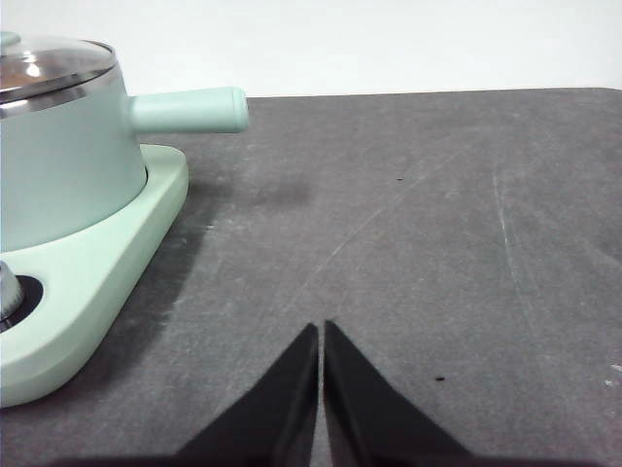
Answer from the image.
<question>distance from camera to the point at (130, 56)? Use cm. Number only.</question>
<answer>67.0</answer>
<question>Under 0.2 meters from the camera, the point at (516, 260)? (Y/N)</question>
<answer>N</answer>
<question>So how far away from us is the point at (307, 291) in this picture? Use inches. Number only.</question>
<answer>12.2</answer>
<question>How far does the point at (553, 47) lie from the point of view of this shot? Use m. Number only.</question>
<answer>0.632</answer>
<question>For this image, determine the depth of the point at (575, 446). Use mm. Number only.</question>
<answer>212</answer>
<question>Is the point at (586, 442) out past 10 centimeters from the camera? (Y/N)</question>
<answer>Y</answer>
